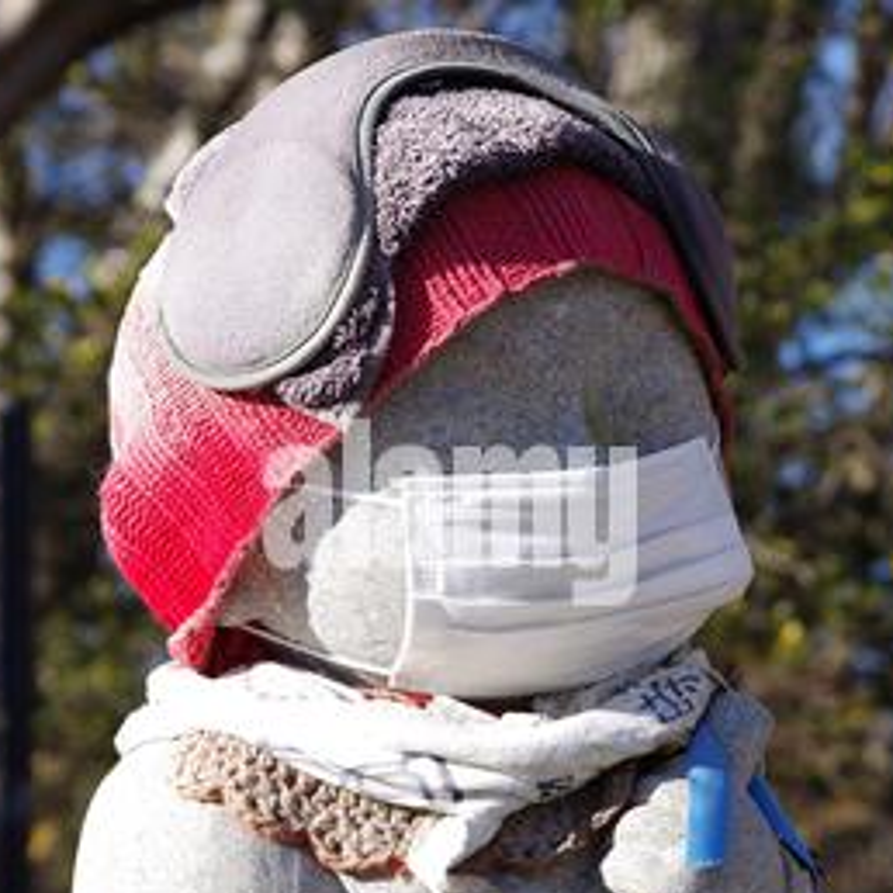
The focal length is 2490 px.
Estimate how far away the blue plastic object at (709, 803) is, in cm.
238.5
